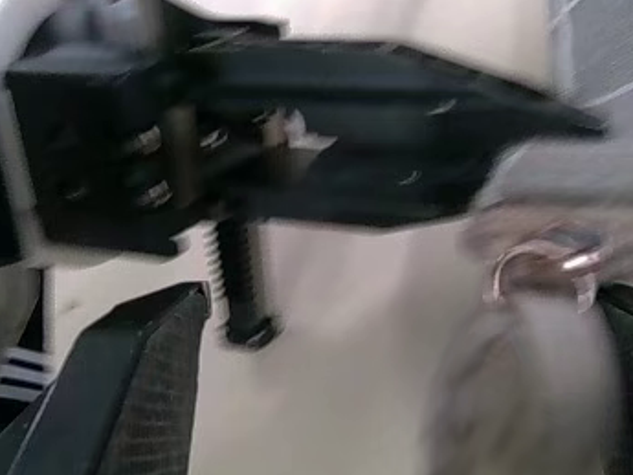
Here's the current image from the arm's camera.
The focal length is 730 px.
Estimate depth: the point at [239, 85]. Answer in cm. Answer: approximately 13.0 centimeters
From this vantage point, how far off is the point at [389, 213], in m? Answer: approximately 0.132 meters
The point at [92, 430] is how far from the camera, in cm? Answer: approximately 6.4 centimeters
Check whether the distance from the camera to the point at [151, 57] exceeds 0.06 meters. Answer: yes
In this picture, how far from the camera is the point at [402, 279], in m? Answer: approximately 0.183 meters
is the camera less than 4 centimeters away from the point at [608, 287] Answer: no
